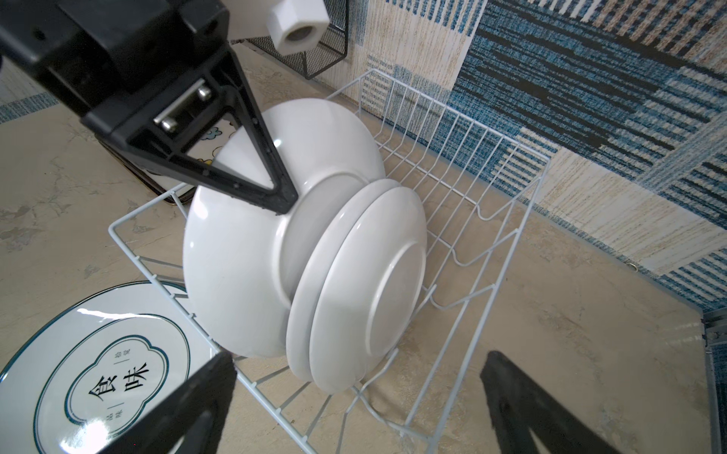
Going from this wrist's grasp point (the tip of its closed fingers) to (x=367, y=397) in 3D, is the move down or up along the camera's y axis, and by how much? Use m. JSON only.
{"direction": "down", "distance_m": 0.135}

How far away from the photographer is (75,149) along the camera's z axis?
0.433m

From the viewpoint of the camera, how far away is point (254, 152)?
0.146 m

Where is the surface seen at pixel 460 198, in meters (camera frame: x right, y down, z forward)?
(0.190, -0.045, 0.482)

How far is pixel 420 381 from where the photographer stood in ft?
1.008

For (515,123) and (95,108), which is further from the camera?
(515,123)

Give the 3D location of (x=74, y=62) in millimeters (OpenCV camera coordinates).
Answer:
(-93, -50, 83)

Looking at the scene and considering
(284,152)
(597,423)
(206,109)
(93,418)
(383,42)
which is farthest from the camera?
(383,42)

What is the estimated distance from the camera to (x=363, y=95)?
61.2 cm

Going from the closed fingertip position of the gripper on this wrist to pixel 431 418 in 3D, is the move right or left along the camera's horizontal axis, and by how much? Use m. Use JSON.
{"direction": "right", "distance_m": 0.083}

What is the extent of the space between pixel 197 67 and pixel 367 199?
12.4 cm

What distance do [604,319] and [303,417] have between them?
0.442 meters

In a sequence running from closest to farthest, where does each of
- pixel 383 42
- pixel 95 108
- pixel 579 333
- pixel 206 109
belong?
pixel 95 108 < pixel 206 109 < pixel 579 333 < pixel 383 42

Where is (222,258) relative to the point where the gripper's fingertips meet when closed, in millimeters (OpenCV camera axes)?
(-77, -32, 52)

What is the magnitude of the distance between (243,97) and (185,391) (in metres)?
0.121

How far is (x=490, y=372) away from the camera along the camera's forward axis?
0.293 feet

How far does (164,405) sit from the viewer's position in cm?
6.9

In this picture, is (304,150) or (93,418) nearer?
(304,150)

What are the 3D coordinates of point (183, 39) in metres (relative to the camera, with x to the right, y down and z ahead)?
(-0.070, -0.069, 0.102)

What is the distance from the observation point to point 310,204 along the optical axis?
0.556ft

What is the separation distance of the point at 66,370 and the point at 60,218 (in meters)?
0.215

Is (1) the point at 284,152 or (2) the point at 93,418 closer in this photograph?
(1) the point at 284,152

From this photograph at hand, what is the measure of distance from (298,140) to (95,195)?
430 mm

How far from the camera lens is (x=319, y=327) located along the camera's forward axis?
0.570ft

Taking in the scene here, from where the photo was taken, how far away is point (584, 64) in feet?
1.186

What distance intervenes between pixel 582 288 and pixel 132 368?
2.018 ft

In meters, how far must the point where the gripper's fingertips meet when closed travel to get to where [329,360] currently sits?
0.106
